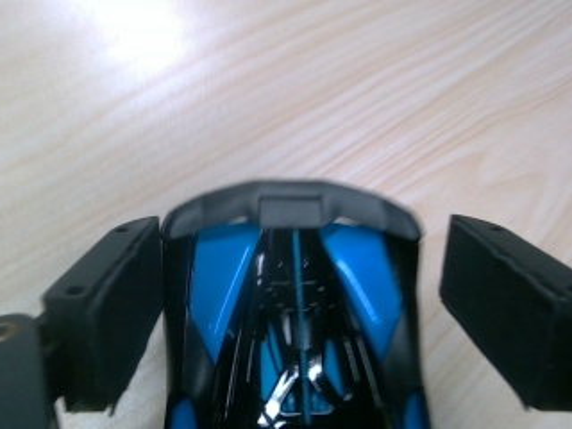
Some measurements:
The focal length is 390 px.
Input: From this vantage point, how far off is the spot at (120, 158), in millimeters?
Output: I'd say 144 mm.
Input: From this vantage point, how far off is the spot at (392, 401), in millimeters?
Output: I'd say 80 mm.
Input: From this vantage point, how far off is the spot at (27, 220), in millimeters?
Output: I'd say 129 mm.
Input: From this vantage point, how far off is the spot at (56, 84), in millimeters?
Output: I'd say 158 mm.
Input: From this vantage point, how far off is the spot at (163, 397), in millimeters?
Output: I'd say 109 mm.
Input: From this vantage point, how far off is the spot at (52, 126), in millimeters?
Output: I'd say 148 mm.
